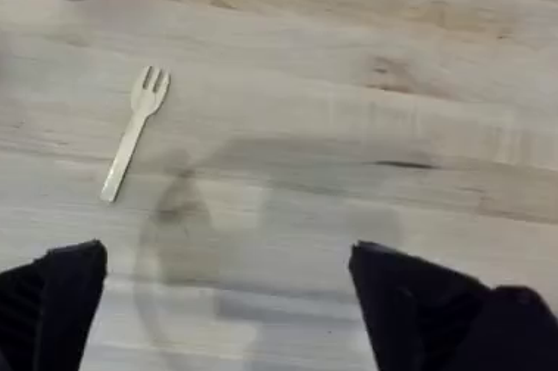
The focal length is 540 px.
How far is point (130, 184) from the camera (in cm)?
43.4
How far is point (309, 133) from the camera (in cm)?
43.9
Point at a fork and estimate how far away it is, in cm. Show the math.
Location: (152, 84)
Edge pixels: (113, 200), (157, 68)
Span in the image = √((157 - 113)² + (200 - 68)²) = 139 px
True span ≈ 11.1 cm
Depth = focal length · true span / span in the image = 540 · 11.1 / 139 = 43.1 cm
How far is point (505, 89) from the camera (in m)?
0.446
